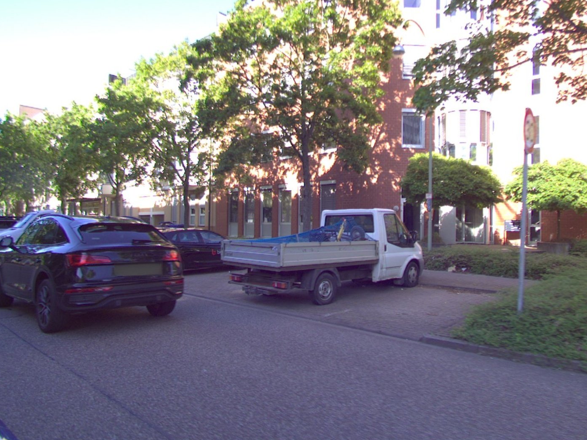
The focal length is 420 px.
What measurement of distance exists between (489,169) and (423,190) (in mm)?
2751

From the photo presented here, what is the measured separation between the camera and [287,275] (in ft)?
26.6

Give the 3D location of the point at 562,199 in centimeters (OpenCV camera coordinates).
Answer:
(1057, -79, 1576)

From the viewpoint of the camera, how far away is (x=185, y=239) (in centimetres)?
604

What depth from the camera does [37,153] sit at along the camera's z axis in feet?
114

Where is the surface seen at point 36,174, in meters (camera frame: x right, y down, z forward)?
(-22.57, -3.89, 38.79)

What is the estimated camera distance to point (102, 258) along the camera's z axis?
5.19 metres

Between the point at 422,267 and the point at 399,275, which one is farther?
the point at 422,267

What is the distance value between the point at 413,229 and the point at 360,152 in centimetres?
821

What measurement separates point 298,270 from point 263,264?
0.85 metres

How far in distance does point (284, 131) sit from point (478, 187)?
392 inches

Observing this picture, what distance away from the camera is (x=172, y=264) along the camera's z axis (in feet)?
18.8

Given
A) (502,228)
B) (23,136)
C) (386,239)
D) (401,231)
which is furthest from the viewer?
(23,136)

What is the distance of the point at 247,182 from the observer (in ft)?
93.0

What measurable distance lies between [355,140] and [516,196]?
26.1 feet

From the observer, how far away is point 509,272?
11.5 m

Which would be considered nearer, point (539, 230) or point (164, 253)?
point (164, 253)

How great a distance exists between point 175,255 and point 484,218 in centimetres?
1964

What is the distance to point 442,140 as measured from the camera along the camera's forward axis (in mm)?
21253

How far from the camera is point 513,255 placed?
11.8 metres

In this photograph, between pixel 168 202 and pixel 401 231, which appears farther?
pixel 168 202

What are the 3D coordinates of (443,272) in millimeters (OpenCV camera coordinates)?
(4364, 1470, 11900)

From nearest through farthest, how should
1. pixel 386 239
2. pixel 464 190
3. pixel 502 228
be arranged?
pixel 386 239 < pixel 464 190 < pixel 502 228
